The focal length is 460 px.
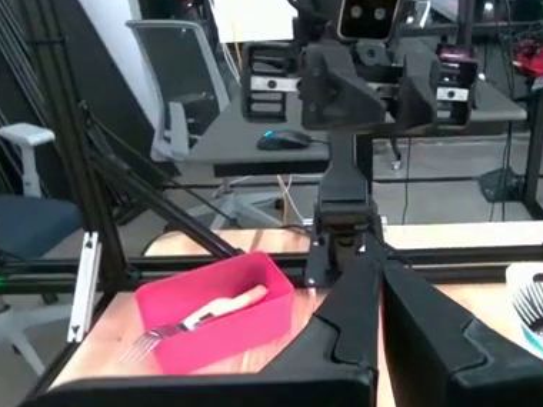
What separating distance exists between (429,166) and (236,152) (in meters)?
2.47

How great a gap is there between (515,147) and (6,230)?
3008 millimetres

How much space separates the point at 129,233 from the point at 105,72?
109.5 centimetres

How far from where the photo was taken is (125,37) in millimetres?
3172

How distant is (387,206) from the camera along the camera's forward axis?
276.6cm

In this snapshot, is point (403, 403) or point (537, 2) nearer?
point (403, 403)

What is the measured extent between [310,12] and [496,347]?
0.38 meters

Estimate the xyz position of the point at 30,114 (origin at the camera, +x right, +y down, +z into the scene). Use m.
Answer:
(-1.296, -0.485, 2.731)

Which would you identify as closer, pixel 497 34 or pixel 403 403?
pixel 403 403

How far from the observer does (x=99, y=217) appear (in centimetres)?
70.9

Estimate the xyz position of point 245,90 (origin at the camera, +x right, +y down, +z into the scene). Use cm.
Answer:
(-1.8, -8.2, 34.2)

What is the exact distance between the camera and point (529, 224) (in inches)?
30.78

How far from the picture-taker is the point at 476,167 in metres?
3.13

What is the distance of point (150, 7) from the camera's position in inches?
134.03

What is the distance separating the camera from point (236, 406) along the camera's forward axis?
3.5 cm

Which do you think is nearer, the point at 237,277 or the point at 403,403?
the point at 403,403

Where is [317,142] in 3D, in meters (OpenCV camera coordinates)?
(0.113, -0.145, 1.090)

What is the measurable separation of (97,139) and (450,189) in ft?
8.60

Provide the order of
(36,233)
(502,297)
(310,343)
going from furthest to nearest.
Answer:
(36,233), (502,297), (310,343)

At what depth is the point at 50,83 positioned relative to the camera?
0.63 metres

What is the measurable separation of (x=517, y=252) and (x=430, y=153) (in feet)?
9.52

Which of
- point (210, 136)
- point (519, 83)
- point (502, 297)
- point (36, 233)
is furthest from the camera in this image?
point (519, 83)

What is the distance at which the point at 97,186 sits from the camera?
27.03 inches
